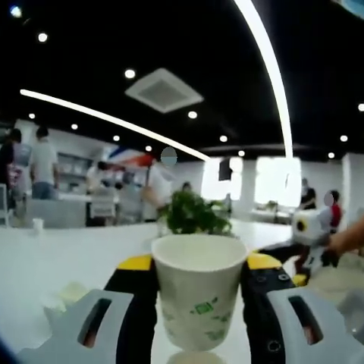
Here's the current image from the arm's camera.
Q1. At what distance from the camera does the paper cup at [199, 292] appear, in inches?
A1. 3.1 in from the camera.

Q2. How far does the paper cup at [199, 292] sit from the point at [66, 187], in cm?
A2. approx 508.8 cm

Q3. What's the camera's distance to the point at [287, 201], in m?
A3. About 4.554 m.

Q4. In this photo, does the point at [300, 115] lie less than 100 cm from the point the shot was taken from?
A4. nope

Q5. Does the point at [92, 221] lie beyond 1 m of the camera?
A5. yep

